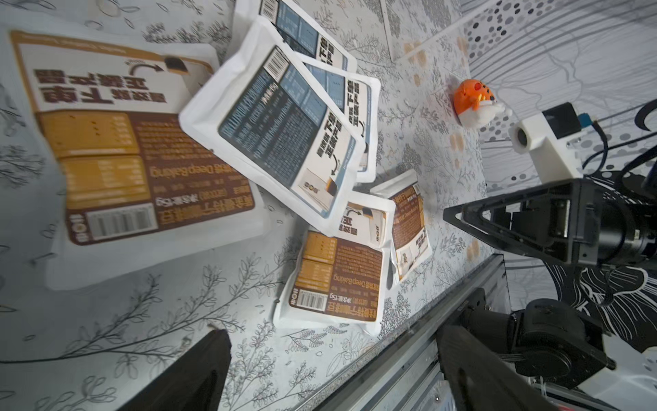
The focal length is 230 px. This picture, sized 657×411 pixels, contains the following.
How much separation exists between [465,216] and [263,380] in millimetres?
212

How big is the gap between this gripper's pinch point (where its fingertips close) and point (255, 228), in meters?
0.082

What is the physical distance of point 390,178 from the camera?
0.293m

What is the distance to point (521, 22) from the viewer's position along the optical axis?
1.802ft

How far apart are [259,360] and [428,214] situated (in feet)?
0.940

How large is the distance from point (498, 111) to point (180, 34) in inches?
19.52

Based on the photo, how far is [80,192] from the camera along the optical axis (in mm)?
90

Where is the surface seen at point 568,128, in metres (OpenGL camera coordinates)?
(0.231, 0.072, -0.226)

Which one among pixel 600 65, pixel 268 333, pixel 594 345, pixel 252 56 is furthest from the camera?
pixel 600 65

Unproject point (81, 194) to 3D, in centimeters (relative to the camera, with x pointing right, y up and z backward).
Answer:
(-9.8, 0.5, -9.1)

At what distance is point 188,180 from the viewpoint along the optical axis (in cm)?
11.9

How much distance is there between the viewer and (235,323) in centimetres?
15.3

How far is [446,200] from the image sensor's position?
40.0cm

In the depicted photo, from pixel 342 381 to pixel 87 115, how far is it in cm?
24.2

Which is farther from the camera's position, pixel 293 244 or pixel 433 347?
pixel 433 347

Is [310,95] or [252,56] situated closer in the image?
[252,56]

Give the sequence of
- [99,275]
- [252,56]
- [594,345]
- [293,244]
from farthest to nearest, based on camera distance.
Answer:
[594,345], [293,244], [252,56], [99,275]

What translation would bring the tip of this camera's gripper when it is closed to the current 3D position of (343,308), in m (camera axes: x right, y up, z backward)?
(0.008, -0.022, -0.080)

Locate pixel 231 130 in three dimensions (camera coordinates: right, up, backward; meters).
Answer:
(-0.058, 0.041, -0.134)

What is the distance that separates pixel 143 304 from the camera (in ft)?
0.406

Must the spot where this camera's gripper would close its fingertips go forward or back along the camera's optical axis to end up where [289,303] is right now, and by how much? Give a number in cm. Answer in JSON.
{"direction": "forward", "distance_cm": 6.7}

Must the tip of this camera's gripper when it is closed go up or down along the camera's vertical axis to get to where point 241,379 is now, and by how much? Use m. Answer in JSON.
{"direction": "down", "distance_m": 0.056}

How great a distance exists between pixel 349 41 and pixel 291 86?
5.92 inches

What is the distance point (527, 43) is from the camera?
0.544m

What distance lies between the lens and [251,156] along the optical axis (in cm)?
14.3

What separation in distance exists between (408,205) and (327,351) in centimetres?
16.1

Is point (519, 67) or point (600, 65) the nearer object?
point (600, 65)
